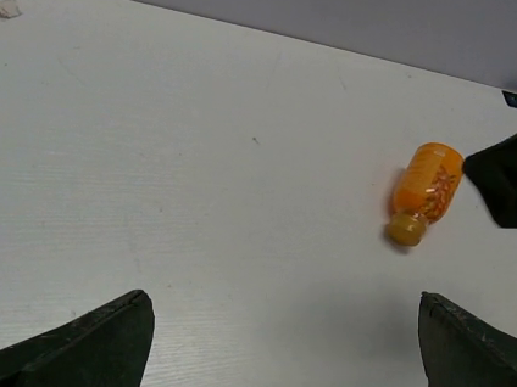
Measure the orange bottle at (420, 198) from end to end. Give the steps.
True size: about 12.5 cm
Endpoints: (396, 241), (450, 147)
Size in pixels = sqrt((450 - 396)^2 + (241 - 147)^2) = 108 px
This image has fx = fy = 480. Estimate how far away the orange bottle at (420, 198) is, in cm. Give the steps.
Depth = focal length * true size / size in pixels = 480 * 12.5 / 108 = 55.6 cm
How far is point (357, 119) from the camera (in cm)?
60.6
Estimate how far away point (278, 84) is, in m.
0.569
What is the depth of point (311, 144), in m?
0.554
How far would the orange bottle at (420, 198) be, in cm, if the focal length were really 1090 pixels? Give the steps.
Depth = focal length * true size / size in pixels = 1090 * 12.5 / 108 = 126.2 cm
